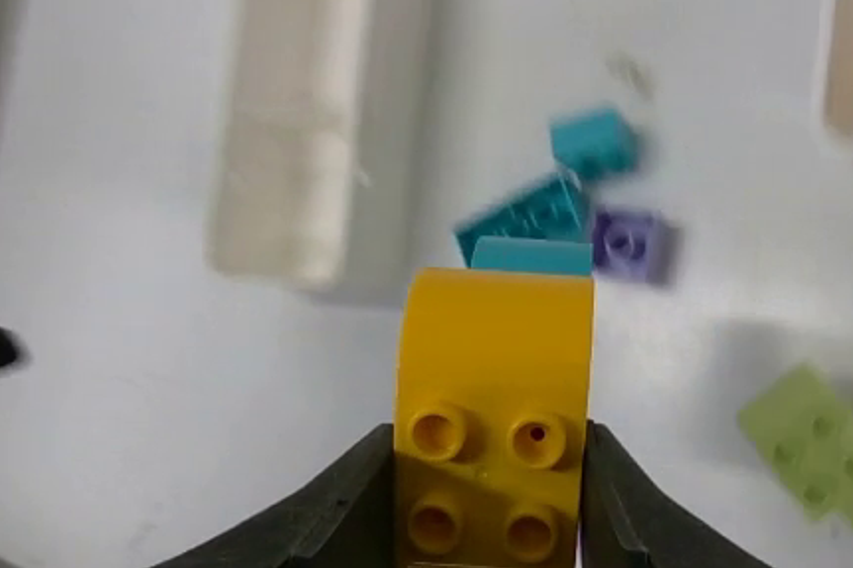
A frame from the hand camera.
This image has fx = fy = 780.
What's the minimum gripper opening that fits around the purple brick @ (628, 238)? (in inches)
1.3 in
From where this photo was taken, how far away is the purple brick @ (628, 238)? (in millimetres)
360 mm
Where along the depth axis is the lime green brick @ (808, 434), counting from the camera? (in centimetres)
25.9 cm
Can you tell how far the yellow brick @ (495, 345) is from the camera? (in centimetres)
12.4 cm
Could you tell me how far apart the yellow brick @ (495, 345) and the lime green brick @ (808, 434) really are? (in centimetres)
17.1 cm
